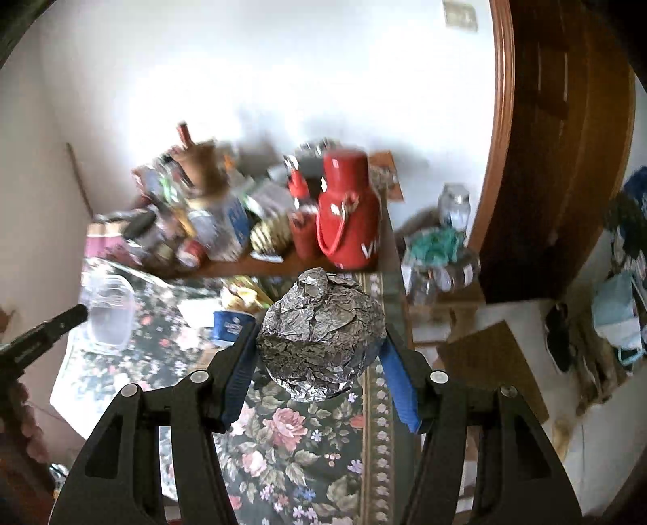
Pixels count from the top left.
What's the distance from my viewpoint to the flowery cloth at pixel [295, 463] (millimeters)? About 222 mm
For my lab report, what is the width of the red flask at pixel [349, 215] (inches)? About 3.6 in
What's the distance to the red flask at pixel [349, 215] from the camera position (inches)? About 13.2 in
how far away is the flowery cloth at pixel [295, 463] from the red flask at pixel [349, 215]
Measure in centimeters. About 32.7 cm
